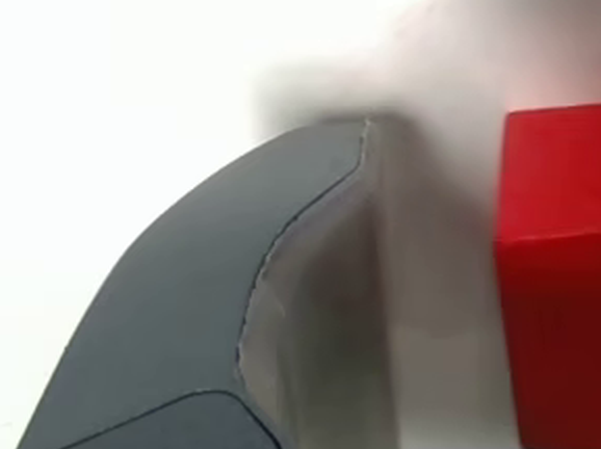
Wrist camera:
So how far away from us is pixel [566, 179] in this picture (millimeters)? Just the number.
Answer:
112
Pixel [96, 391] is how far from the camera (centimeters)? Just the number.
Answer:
8.0
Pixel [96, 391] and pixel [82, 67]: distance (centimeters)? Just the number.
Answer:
8.5
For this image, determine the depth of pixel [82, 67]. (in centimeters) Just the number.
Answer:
15.0
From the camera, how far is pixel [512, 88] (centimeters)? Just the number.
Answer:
13.3
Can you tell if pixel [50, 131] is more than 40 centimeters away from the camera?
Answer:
No.
